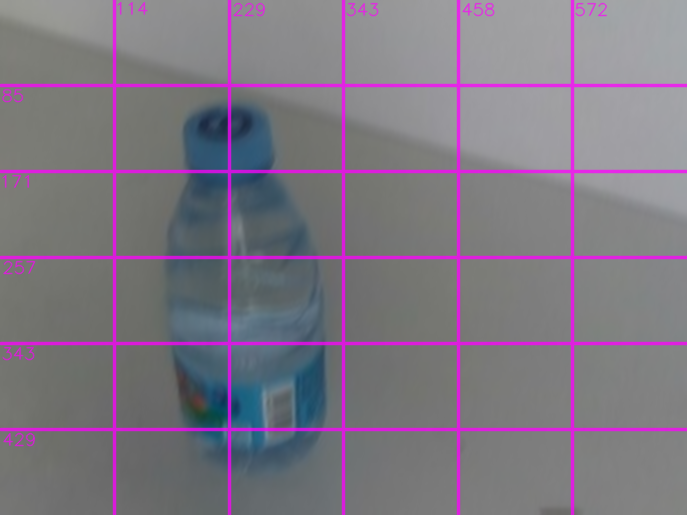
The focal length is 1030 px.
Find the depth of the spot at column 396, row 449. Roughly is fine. 47cm
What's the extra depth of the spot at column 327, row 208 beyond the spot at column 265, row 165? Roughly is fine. 26cm
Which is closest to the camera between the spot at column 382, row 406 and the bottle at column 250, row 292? the bottle at column 250, row 292
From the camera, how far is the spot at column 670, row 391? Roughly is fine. 51cm
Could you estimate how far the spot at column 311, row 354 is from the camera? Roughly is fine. 42cm
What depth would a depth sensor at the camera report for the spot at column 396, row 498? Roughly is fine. 45cm
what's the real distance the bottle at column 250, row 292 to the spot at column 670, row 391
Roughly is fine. 23cm
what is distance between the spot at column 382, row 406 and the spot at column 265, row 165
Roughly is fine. 17cm
